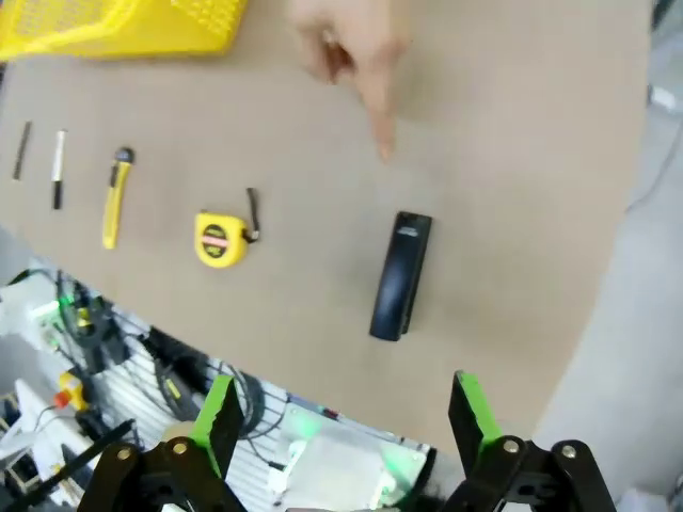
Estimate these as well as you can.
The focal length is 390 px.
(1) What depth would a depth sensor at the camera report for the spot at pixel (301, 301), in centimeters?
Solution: The depth is 41.3 centimetres.
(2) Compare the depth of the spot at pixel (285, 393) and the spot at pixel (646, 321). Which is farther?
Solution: The spot at pixel (646, 321), by depth.
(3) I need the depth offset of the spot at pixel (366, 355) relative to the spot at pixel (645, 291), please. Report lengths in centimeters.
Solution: Looks like -65.7 centimetres.
